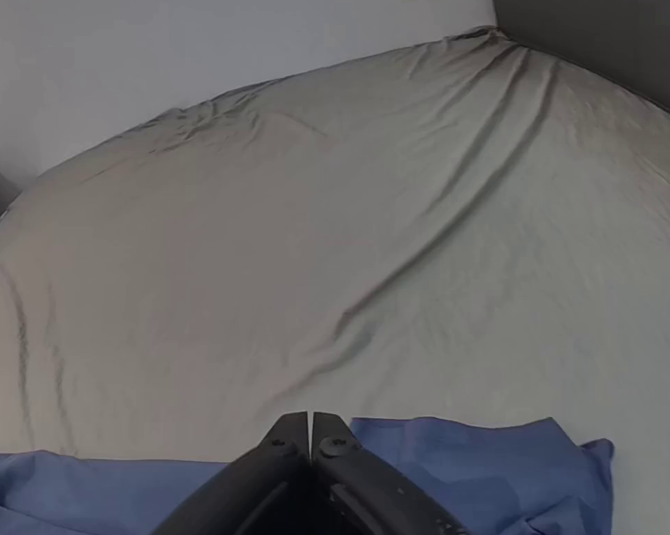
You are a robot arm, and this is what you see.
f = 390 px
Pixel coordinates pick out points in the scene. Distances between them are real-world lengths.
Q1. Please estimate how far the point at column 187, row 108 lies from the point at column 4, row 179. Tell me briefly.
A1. Roughly 1.030m.

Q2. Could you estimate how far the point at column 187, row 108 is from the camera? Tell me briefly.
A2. About 1.322m.

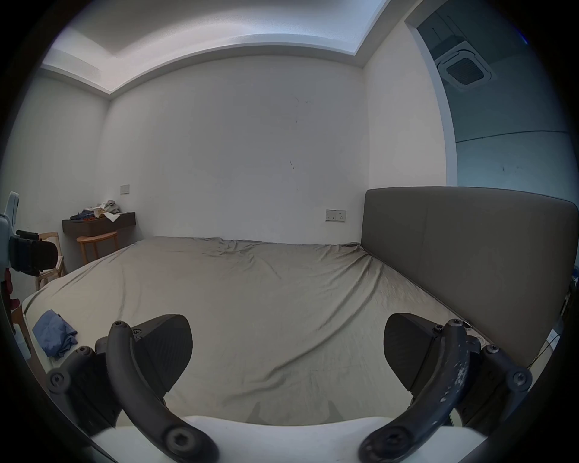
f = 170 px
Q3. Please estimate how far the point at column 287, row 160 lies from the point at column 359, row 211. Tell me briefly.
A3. Roughly 0.746m.

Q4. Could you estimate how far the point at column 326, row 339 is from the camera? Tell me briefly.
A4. About 0.424m.

